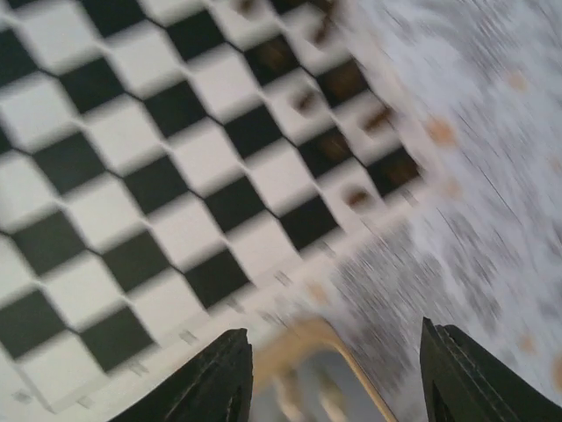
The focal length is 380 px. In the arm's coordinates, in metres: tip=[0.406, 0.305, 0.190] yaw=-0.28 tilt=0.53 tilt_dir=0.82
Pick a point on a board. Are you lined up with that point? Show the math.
Board: pixel (189, 162)
Going straight down, the gripper lands at: (284, 268)
Offset right in the image ≈ -0.064 m
Offset up in the image ≈ 0.073 m
Image right, in the arm's axes = (cos(yaw), sin(yaw)) = (cos(-0.28), sin(-0.28)) = (0.961, -0.276)
Image up, in the arm's axes = (-sin(yaw), cos(yaw)) = (0.276, 0.961)
Move = offset right × image right + offset up × image up = -0.064 × (0.961, -0.276) + 0.073 × (0.276, 0.961) = (-0.041, 0.088) m
Goal = tip + move = (0.406, 0.305) + (-0.041, 0.088) = (0.365, 0.393) m
Distance to move = √((-0.041)² + 0.088²) = 0.097 m
Lined up (within 0.02 m)? 0.097 ≥ 0.02, so no
